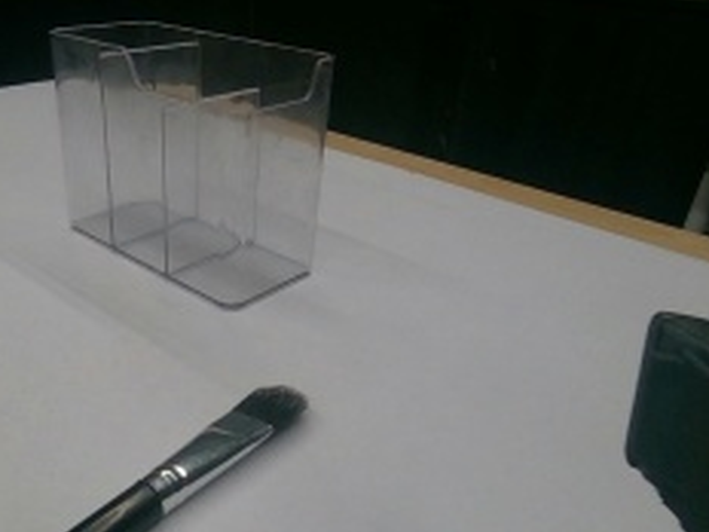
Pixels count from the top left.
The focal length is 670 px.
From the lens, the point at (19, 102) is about 22.2 inches away.
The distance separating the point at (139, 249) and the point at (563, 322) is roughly 7.8 inches.
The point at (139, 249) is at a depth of 12.2 inches.
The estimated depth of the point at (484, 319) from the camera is 12.0 inches.
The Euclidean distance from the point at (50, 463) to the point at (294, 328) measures 4.6 inches.
